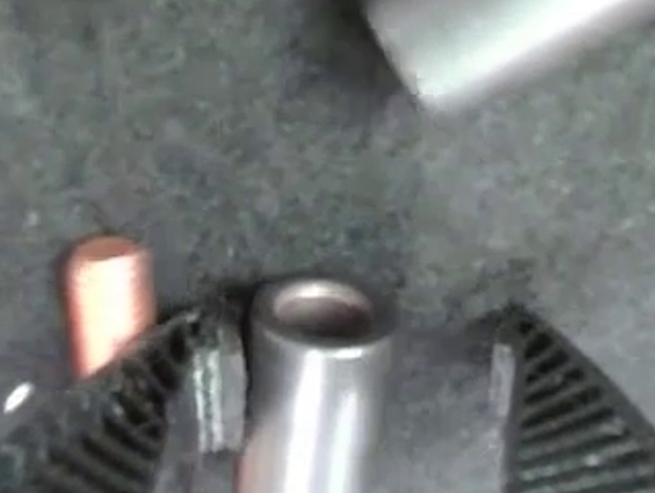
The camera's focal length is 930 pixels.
<question>need distance pixel column 169, row 405 to the dark grey metal sleeve near column 315, row 442
Roughly is fine.</question>
<answer>About 1 inch.</answer>
<question>Please estimate how far pixel column 54, row 325 lies from pixel column 495, row 15. Roughly is fine.</question>
<answer>About 3 inches.</answer>
<question>Pixel column 323, row 194 and pixel column 495, row 15: which of them is farther from the lens?</question>
<answer>Pixel column 323, row 194.</answer>
<question>how far away is the dark grey metal sleeve near column 315, row 442 from the camera in this shot
Roughly is fine.</question>
<answer>About 5 inches.</answer>
<question>Identify whichever of pixel column 575, row 175 and pixel column 559, row 385 lies farther from the camera.</question>
<answer>Pixel column 575, row 175.</answer>
